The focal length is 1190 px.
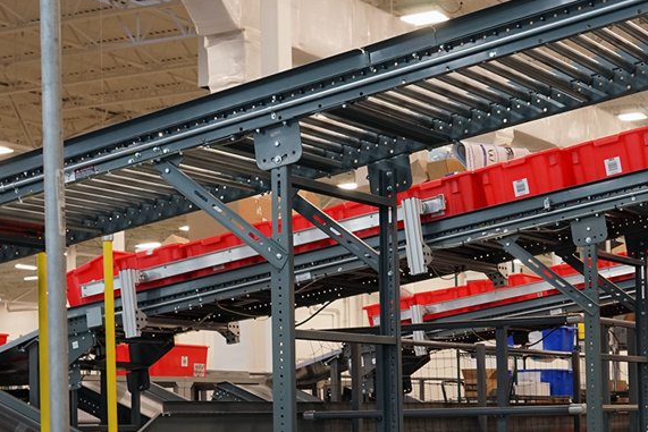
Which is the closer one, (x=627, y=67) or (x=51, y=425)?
(x=51, y=425)

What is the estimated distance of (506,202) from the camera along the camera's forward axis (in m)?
9.21

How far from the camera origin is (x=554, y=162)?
29.8 feet

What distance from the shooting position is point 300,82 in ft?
23.6

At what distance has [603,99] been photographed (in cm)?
735

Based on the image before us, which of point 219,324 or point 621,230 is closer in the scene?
point 621,230

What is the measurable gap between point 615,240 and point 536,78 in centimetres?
433

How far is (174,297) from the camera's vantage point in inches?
427

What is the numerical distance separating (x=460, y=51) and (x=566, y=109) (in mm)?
1146

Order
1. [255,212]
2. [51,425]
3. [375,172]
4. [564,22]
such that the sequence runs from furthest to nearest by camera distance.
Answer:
[255,212]
[375,172]
[564,22]
[51,425]

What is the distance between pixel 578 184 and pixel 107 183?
3537mm

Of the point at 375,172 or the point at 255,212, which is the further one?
the point at 255,212

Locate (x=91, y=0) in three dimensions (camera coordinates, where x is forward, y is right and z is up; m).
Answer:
(18.51, -3.48, 3.21)

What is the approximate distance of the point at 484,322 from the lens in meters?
8.96

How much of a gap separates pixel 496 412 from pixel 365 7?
7.78 metres

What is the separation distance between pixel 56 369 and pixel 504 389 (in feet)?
19.7

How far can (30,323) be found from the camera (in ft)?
156

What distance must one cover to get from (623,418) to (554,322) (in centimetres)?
476

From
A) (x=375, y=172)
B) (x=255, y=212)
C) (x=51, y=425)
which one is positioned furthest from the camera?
(x=255, y=212)

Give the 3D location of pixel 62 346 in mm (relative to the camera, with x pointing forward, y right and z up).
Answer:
(3608, -782, -394)

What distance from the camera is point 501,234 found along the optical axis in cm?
931

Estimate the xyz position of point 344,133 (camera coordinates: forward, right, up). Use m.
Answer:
(7.89, 0.14, 0.54)

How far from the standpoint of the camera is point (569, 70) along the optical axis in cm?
710
